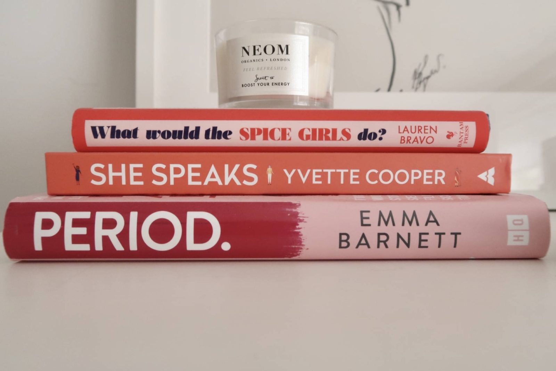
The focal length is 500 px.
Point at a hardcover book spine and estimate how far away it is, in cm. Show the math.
Pixel: (279, 230)
Opposite edges: (3, 234), (548, 226)
Size in pixels = √((548 − 3)² + (234 − 226)²) = 545 px
Physical size ≈ 23.0 cm
Distance from the camera = focal length × physical size / size in pixels = 500 × 23.0 / 545 = 21.1 cm
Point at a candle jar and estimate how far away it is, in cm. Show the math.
Pixel: (275, 64)
Opposite edges: (216, 64), (333, 65)
Size in pixels = √((333 − 216)² + (65 − 64)²) = 117 px
Physical size ≈ 5.8 cm
Distance from the camera = focal length × physical size / size in pixels = 500 × 5.8 / 117 = 24.8 cm
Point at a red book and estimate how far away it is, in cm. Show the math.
Pixel: (276, 172)
Opposite edges: (49, 172), (509, 176)
Size in pixels = √((509 − 49)² + (176 − 172)²) = 460 px
Physical size ≈ 20.4 cm
Distance from the camera = focal length × physical size / size in pixels = 500 × 20.4 / 460 = 22.2 cm
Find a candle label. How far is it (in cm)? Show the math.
Pixel: (268, 65)
Opposite edges: (228, 67), (308, 62)
Size in pixels = √((308 − 228)² + (67 − 62)²) = 80 px
Physical size ≈ 4.0 cm
Distance from the camera = focal length × physical size / size in pixels = 500 × 4.0 / 80 = 25.0 cm
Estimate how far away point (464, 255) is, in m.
0.213
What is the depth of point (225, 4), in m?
0.317
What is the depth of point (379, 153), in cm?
22.3
